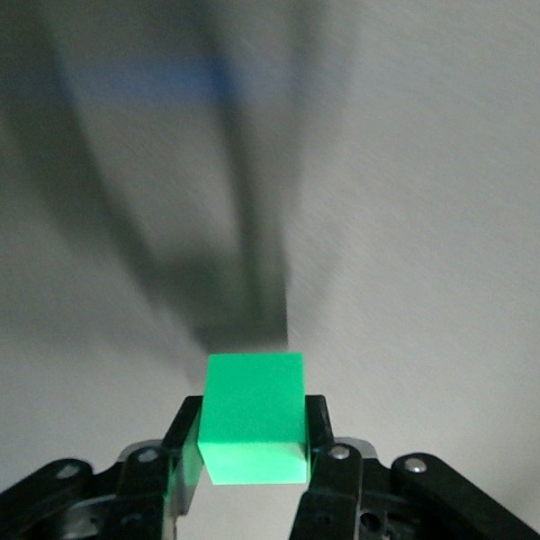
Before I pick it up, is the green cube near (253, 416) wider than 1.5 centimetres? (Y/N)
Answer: Y
